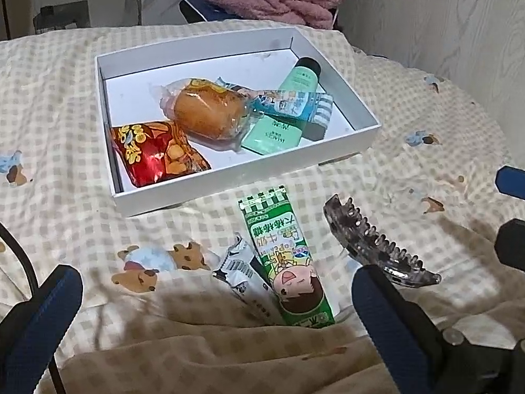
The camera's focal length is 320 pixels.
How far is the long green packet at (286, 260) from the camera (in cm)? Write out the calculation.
Actual size ≈ 3.7 cm
Edges: (264, 269), (310, 252)
Apparent size = √((310 − 264)² + (269 − 252)²) = 49 px
Distance = focal length × actual size / apparent size = 320 × 3.7 / 49 = 24.2 cm
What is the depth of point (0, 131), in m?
0.312
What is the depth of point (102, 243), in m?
0.235
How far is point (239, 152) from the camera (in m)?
0.314
